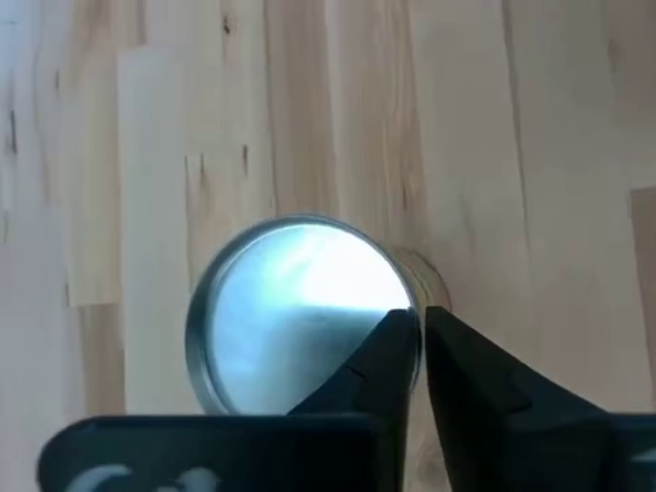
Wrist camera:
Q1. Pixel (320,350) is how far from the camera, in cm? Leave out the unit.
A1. 11.2

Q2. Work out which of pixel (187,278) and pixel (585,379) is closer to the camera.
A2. pixel (585,379)

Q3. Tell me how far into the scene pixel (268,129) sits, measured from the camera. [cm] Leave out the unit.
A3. 23.8

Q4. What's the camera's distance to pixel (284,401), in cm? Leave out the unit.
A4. 11.3

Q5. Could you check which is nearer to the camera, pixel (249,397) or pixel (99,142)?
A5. pixel (249,397)

